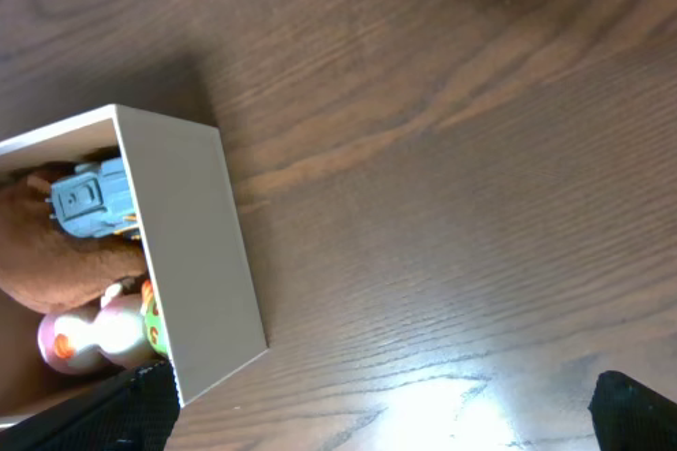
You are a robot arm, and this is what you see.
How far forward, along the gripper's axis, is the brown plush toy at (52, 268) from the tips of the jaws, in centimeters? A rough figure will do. about 21 cm
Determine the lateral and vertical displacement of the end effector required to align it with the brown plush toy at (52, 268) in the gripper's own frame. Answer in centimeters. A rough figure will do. left: 24 cm, down: 8 cm
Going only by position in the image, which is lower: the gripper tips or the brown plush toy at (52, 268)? the gripper tips
